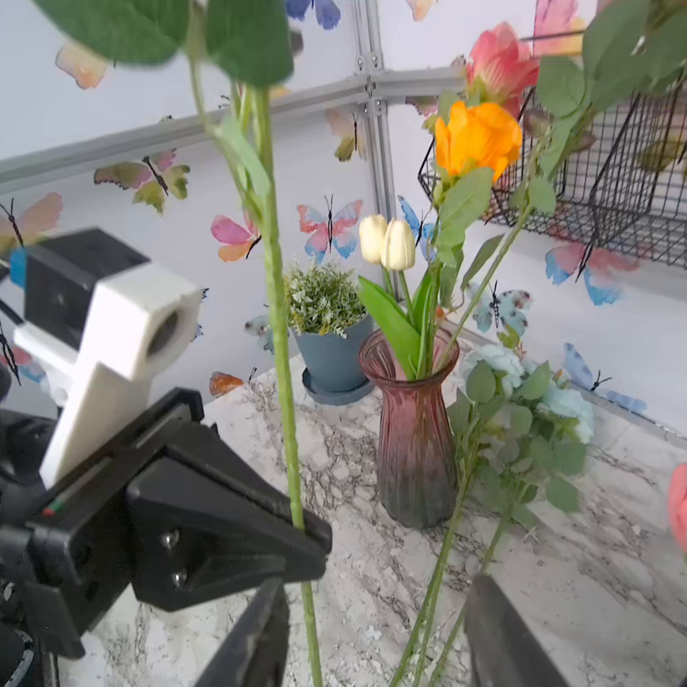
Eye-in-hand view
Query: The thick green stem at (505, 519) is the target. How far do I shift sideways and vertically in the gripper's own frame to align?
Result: Right by 159 mm and down by 275 mm.
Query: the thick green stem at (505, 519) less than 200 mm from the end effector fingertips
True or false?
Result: False.
